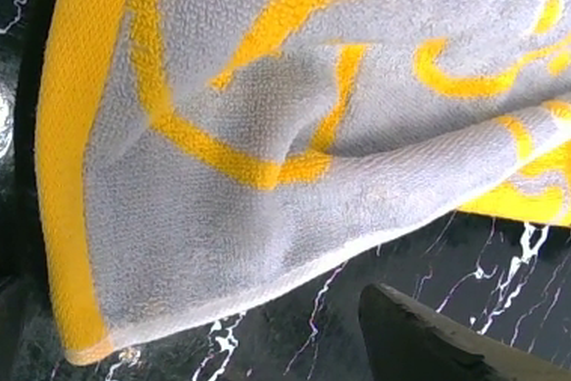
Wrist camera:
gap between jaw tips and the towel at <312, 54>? Approximately 0.077 metres.
